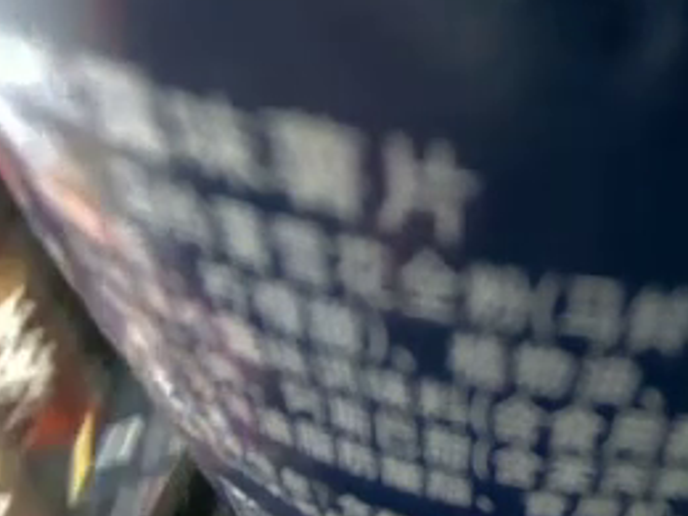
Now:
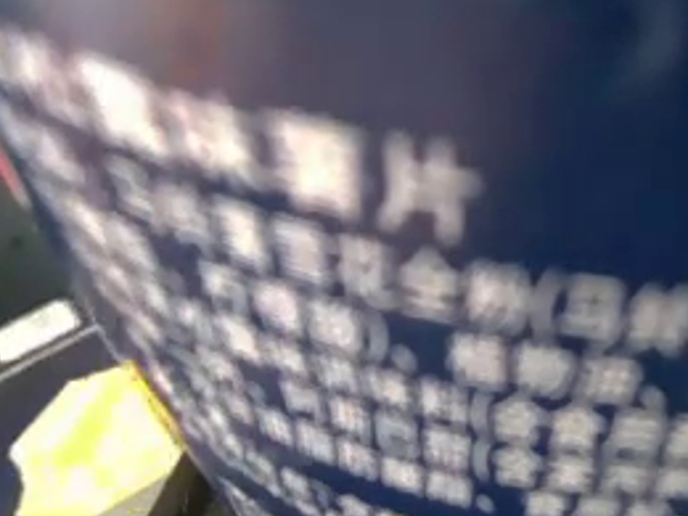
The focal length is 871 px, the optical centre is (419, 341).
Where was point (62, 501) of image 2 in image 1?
hidden
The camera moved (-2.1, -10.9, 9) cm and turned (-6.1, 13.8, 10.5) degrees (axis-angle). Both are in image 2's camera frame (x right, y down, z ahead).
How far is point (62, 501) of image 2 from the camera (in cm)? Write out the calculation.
In image 1: hidden, so can't triangulate
Depth by eye ≈ 35.8 cm
